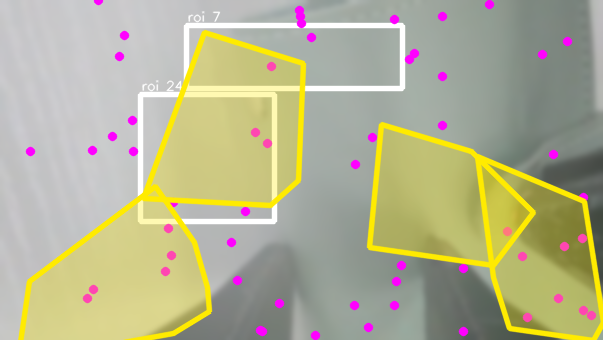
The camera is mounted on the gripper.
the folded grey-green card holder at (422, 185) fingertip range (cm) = 2
